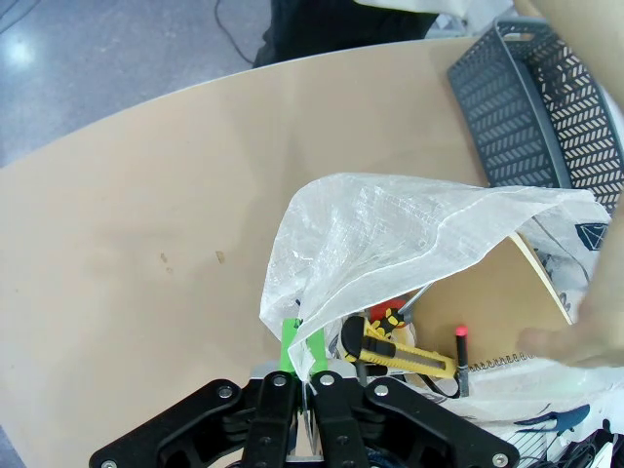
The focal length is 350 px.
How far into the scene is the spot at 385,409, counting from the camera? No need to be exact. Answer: approximately 10cm
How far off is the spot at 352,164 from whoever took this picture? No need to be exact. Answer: approximately 40cm
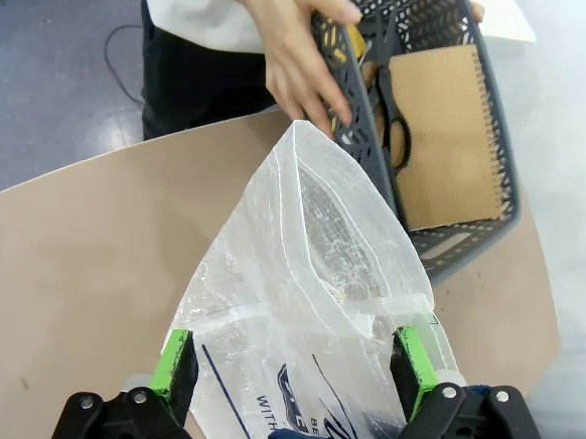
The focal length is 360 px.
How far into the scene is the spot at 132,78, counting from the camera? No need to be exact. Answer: approximately 120cm
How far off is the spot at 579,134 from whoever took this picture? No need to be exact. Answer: approximately 87cm
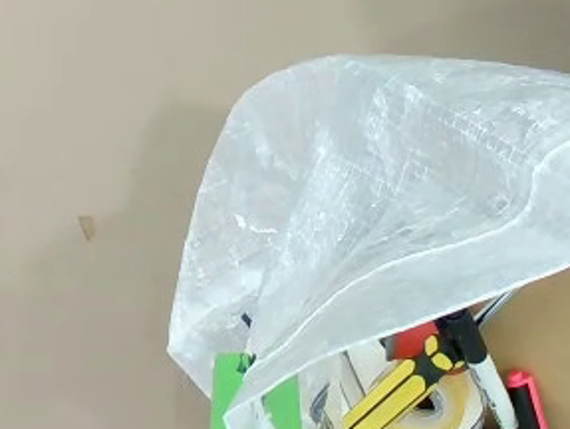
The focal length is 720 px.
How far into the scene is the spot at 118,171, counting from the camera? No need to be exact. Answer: approximately 37cm
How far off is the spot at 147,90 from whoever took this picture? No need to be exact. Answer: approximately 37cm
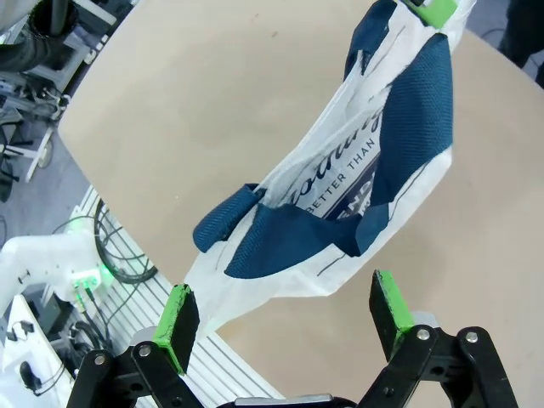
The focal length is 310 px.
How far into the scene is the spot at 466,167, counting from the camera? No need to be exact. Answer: approximately 34cm
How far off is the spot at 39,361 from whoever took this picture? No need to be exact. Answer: approximately 68cm
